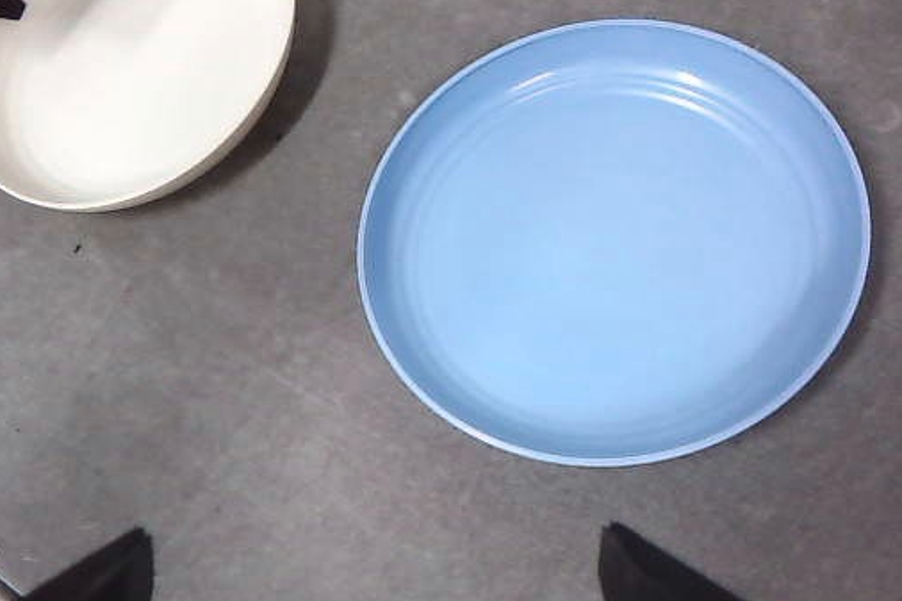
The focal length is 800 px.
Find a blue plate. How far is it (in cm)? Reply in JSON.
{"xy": [612, 238], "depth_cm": 34.7}
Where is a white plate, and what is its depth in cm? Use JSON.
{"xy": [132, 68], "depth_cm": 44.3}
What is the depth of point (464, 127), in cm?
37.3
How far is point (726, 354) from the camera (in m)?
0.319
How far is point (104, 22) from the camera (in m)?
0.465
